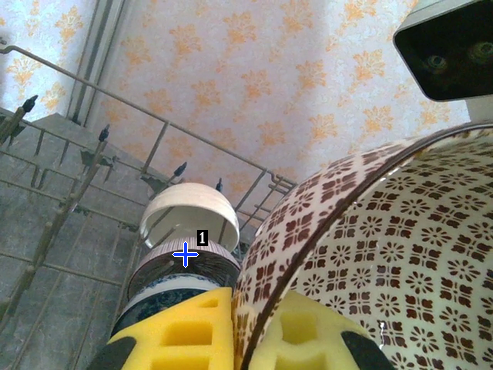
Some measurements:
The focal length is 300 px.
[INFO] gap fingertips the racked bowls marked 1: 185 mm.
